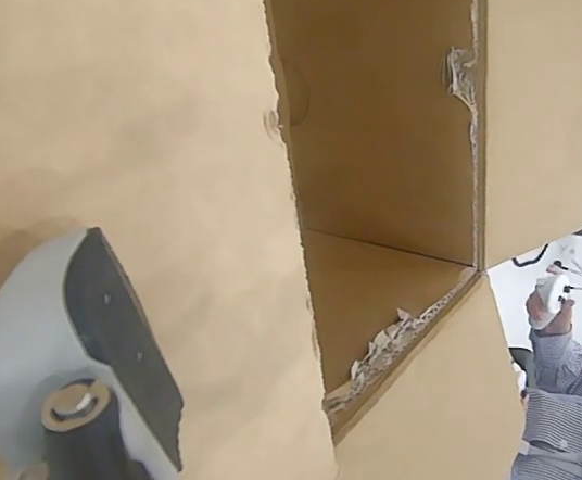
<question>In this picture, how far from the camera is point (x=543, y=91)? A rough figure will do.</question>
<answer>The depth is 12 inches.</answer>
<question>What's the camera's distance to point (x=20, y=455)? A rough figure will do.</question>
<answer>4 inches.</answer>
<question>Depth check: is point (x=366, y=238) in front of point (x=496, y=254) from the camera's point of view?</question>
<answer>no</answer>
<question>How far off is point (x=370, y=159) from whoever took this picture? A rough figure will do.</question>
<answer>Somewhere near 15 inches.</answer>
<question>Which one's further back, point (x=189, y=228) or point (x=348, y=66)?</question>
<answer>Point (x=348, y=66), I'd say.</answer>
